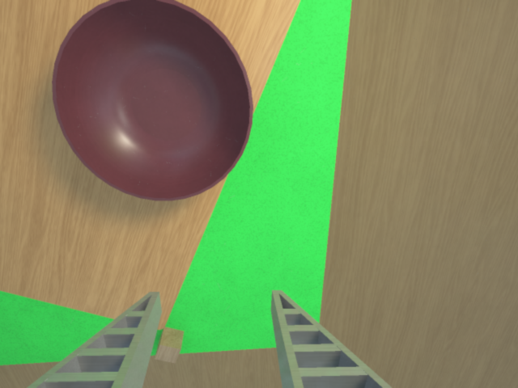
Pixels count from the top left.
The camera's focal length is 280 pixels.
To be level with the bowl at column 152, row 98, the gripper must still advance 0.221 m.
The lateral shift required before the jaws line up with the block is 0.085 m left.
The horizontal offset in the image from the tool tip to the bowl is 0.075 m left.
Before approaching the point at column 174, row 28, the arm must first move 0.043 m left and 0.123 m up.
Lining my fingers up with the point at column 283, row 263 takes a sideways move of 0.077 m right.
